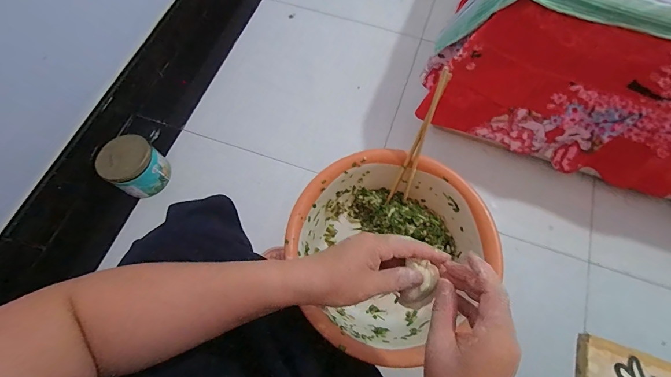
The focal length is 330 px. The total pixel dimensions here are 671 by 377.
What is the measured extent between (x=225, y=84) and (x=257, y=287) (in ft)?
2.954

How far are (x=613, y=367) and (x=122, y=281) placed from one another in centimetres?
44.4

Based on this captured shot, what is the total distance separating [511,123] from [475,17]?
309mm

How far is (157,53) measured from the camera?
3.251ft

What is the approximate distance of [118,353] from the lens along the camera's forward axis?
27.7 cm

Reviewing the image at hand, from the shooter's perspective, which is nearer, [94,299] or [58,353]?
[58,353]

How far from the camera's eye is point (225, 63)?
105.0cm

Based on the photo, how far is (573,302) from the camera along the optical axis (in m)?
0.796

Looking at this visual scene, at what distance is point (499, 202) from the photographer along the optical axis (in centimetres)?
96.5

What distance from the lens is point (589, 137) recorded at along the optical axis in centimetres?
76.7

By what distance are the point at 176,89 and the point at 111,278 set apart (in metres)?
0.983

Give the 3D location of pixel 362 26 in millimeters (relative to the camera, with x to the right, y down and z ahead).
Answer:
(93, -561, 1139)

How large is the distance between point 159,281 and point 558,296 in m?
0.877

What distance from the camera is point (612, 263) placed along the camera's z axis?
92.2 cm

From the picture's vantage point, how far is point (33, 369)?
0.749 feet

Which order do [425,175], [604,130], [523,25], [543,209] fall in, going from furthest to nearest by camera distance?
[543,209]
[604,130]
[523,25]
[425,175]

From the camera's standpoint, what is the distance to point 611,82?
2.112ft

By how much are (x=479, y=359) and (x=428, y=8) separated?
4.017ft

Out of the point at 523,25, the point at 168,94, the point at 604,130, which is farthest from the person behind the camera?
the point at 168,94

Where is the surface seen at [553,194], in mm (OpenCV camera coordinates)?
(626, 17, 940)

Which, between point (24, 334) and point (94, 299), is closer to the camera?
point (24, 334)

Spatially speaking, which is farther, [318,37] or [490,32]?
[318,37]

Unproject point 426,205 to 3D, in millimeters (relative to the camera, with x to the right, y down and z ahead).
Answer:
(153, 29, 552)
